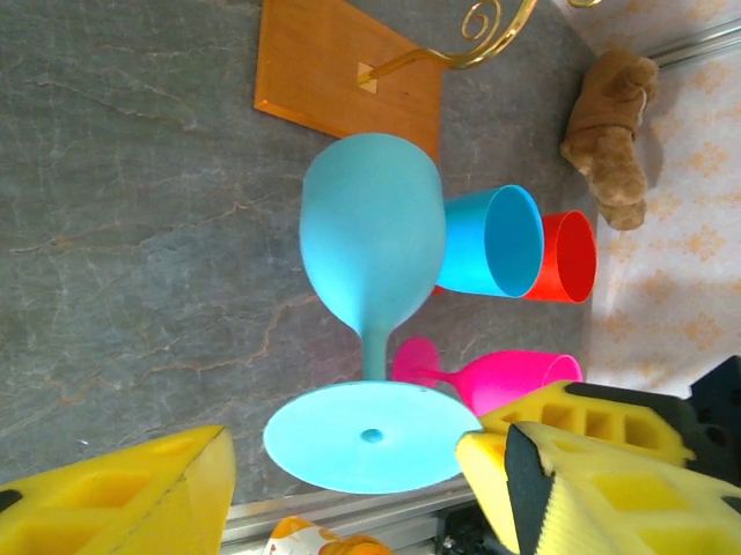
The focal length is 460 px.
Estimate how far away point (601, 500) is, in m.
0.062
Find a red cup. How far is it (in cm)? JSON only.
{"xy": [577, 234], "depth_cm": 42.1}
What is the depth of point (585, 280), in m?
0.424
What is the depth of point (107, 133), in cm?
30.5
